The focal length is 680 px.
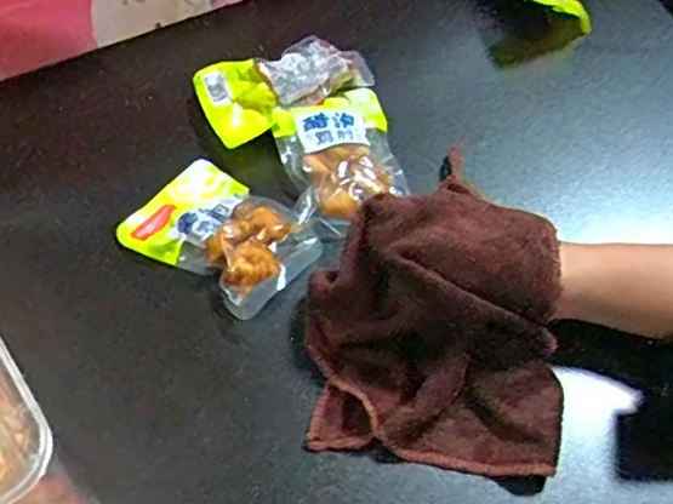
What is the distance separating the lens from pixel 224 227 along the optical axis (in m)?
0.416

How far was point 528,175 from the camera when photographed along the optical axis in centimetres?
48.6

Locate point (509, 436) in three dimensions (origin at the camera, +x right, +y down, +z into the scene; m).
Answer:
(0.093, 0.099, 0.365)

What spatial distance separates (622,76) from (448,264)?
286 mm

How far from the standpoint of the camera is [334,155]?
45.9 centimetres

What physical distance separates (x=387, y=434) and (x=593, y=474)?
0.110 m

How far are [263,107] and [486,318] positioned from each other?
0.224 meters

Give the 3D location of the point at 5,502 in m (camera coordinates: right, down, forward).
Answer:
(-0.105, 0.080, 0.217)

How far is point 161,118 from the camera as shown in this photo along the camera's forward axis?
2.020 ft

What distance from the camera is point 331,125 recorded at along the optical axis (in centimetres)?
47.4

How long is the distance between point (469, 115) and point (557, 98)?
69mm

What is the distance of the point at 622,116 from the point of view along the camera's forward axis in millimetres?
493

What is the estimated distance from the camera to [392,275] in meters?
0.351

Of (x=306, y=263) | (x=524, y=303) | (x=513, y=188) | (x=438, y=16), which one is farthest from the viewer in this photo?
(x=438, y=16)

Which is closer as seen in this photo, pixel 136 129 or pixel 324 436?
pixel 324 436

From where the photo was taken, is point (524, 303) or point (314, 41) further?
point (314, 41)

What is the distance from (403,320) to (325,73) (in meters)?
0.217

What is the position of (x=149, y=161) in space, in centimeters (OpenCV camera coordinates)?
(-17.0, -8.2, 62.1)

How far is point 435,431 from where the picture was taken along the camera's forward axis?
372 millimetres

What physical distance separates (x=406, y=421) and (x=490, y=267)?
9.3 cm

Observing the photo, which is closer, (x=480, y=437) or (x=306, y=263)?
(x=480, y=437)

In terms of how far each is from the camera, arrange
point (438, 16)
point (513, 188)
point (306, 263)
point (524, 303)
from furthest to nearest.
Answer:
point (438, 16)
point (513, 188)
point (306, 263)
point (524, 303)

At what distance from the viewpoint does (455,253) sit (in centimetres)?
34.8
